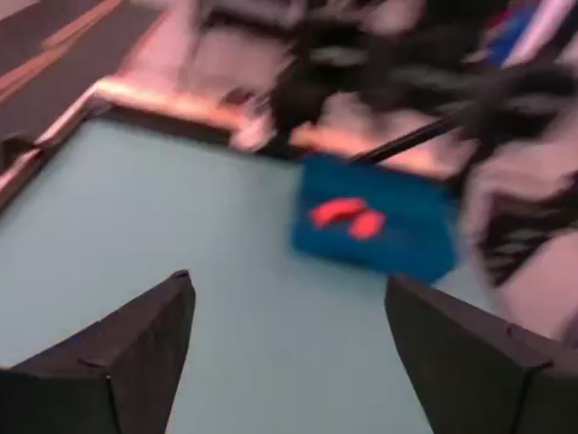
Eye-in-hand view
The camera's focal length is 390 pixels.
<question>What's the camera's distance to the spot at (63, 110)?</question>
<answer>Approximately 2.027 m.</answer>
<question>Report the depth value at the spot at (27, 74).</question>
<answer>Approximately 2.188 m.</answer>
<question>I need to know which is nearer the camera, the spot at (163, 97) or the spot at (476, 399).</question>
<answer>The spot at (476, 399).</answer>
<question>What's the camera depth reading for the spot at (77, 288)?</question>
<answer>Approximately 0.441 m.</answer>
